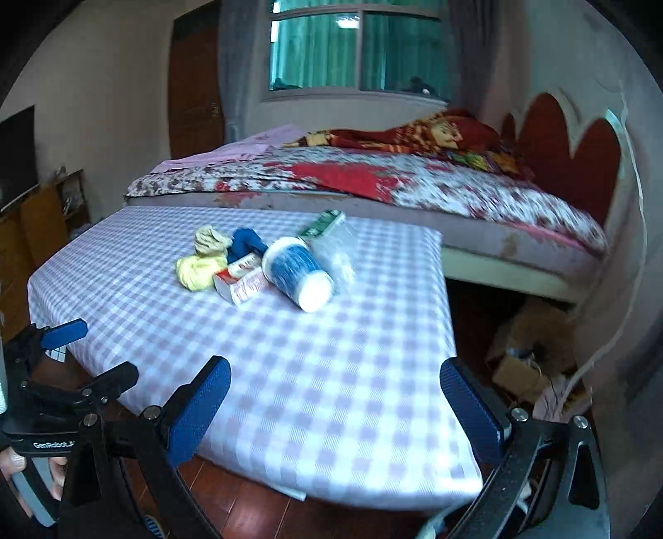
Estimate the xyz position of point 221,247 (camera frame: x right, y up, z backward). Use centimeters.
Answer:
(-16.4, 5.6, -34.8)

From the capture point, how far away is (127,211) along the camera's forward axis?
0.715 m

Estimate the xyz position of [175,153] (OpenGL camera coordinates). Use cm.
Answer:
(-174.2, 146.1, -213.4)

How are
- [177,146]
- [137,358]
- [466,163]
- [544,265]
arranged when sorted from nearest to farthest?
[137,358], [544,265], [466,163], [177,146]

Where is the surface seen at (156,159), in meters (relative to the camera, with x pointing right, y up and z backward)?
(-2.048, 1.466, -2.150)

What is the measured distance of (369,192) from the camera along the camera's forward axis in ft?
2.047

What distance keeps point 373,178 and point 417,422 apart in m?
0.605

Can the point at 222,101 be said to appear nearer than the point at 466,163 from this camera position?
No

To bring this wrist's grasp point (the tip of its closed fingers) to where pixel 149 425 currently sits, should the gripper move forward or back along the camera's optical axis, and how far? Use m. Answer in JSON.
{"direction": "back", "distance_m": 0.072}

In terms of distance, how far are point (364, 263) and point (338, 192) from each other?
310mm

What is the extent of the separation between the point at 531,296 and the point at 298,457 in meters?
0.948

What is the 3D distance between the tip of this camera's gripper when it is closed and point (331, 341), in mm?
157

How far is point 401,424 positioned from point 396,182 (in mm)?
595

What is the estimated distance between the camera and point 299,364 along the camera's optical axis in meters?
0.257

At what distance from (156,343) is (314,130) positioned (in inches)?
80.80

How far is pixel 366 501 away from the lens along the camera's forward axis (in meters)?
0.172

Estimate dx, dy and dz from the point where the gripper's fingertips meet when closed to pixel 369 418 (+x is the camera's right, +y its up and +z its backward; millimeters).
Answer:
(31, -82, -76)

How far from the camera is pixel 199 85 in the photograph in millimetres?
1648

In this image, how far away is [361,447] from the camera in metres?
0.182

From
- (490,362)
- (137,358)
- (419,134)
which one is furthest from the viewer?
(419,134)

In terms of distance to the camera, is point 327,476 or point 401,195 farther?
point 401,195

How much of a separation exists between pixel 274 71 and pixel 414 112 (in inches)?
50.57

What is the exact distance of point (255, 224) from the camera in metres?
0.566

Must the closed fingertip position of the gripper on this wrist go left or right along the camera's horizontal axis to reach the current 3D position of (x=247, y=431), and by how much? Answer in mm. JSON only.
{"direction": "left", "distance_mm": 78}

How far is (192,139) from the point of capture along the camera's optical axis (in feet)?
6.601

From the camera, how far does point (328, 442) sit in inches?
7.34
